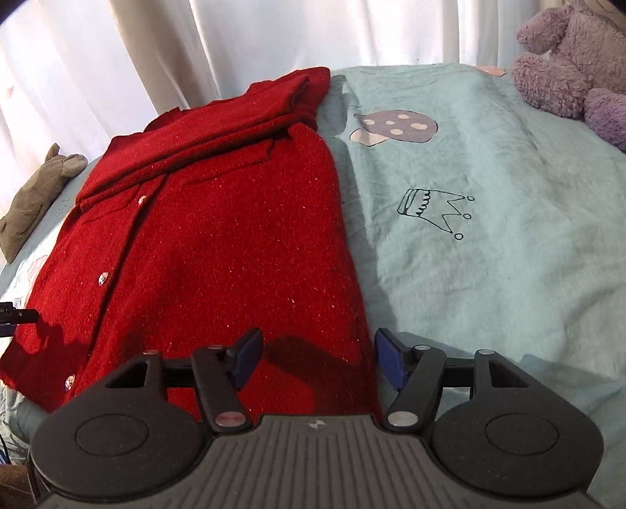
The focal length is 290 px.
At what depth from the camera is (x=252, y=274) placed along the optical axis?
0.645 ft

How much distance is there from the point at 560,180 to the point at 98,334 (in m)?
0.43

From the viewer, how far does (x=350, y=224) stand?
0.21 metres

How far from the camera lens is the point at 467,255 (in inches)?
7.14

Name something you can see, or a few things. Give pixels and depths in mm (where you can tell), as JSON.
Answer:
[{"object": "purple plush", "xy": [575, 63]}, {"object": "cardigan", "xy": [219, 235], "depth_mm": 223}, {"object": "bed sheet", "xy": [489, 255], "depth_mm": 176}]

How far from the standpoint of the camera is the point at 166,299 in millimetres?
197

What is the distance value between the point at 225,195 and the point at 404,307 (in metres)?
0.18

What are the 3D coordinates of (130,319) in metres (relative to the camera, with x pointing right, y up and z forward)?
(-0.141, -0.040, 0.184)

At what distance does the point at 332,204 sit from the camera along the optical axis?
208mm

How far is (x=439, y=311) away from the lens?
0.16 m

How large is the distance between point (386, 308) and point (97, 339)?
23.4 cm

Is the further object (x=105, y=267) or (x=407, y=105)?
(x=407, y=105)

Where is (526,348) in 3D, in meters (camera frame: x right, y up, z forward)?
(0.114, -0.045, 0.124)

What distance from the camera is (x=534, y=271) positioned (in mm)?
143

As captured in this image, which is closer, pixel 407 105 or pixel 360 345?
pixel 360 345

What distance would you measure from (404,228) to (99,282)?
11.05 inches

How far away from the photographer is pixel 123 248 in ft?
0.81

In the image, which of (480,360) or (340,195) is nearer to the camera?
(480,360)
